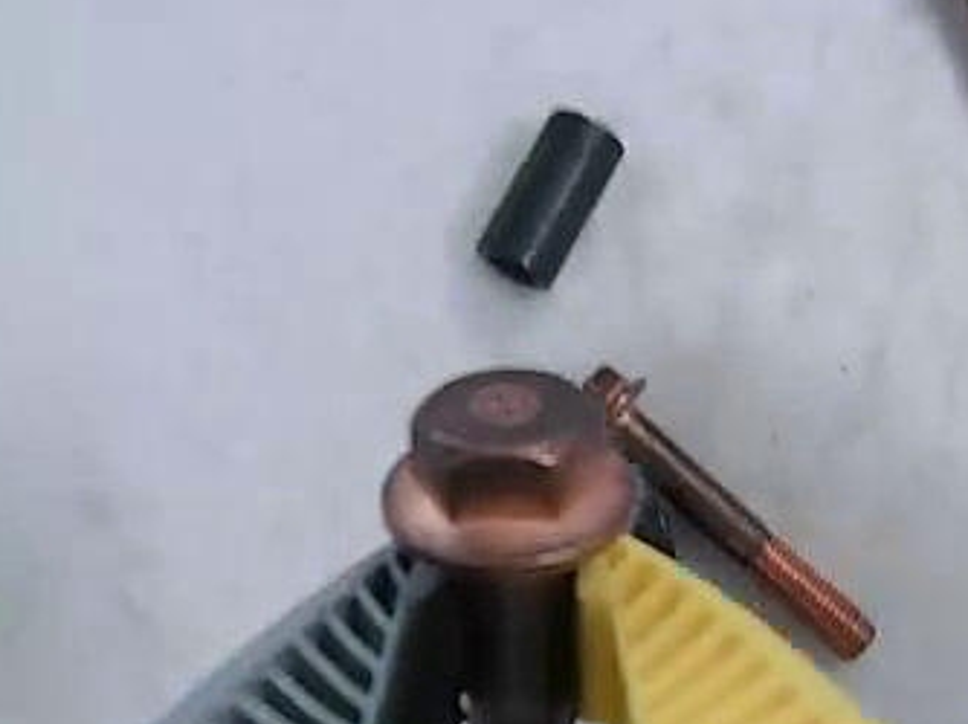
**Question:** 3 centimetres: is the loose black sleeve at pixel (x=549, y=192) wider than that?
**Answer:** no

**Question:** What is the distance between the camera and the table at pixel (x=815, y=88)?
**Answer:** 29.0 centimetres

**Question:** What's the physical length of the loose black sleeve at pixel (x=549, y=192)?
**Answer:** 3.8 centimetres

